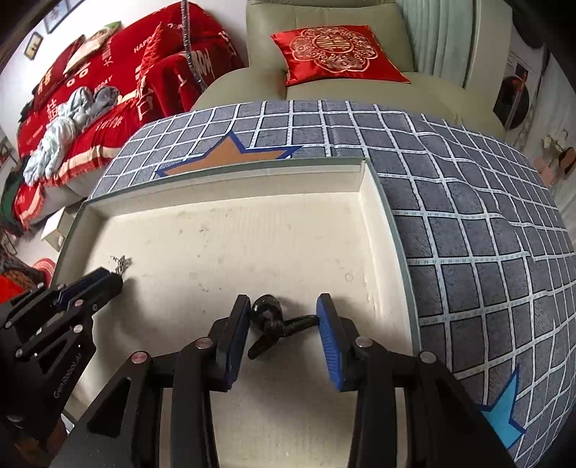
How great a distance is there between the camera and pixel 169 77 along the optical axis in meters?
0.501

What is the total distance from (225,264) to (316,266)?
0.062 meters

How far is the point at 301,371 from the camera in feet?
0.366

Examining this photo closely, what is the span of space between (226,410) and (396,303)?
0.116m

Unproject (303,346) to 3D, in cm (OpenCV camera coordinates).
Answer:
(1.2, 5.8, 11.8)

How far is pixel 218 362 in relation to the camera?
6.7cm

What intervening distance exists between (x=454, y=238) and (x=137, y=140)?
44.3cm

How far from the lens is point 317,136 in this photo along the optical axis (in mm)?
219

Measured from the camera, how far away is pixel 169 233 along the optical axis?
6.72 inches

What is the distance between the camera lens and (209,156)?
8.67 inches

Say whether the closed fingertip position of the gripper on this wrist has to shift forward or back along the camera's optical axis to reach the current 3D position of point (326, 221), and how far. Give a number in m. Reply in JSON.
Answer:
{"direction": "forward", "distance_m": 0.031}

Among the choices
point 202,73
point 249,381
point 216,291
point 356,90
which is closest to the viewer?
point 249,381

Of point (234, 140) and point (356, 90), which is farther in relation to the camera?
point (356, 90)

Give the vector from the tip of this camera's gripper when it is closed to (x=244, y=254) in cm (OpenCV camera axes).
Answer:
(-2.7, -3.0, 2.4)

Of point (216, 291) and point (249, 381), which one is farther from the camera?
point (216, 291)

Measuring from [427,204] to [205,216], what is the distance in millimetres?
191

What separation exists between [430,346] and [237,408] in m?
0.126

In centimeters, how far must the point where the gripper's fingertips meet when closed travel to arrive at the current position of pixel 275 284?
1.7

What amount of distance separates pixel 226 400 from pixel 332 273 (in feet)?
0.345

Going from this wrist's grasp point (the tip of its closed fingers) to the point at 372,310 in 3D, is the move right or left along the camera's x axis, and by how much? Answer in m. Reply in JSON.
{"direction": "right", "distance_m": 0.054}

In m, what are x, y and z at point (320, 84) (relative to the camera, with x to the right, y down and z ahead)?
(0.113, -0.475, 0.520)

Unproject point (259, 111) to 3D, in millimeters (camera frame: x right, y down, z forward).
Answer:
(-32, -187, 266)

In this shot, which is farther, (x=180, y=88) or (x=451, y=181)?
(x=180, y=88)

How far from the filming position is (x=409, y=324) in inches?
3.58

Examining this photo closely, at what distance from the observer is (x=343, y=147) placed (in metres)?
0.206

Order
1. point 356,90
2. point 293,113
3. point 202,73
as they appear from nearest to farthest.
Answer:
point 293,113
point 356,90
point 202,73

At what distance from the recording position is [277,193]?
174 mm
